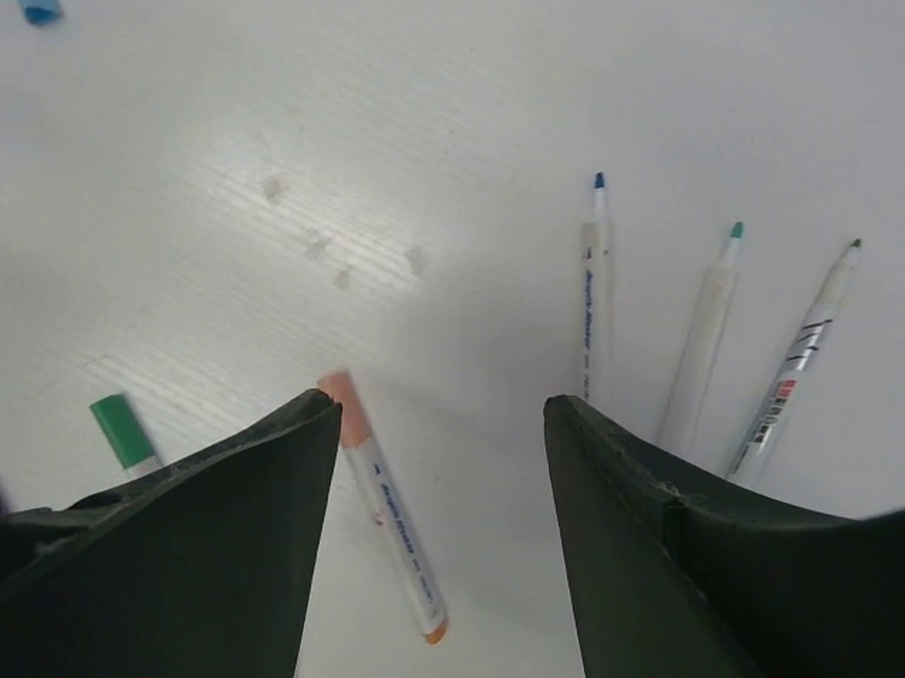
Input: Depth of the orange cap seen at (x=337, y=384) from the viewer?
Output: 23.3 centimeters.
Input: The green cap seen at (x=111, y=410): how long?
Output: 3.1 centimeters.
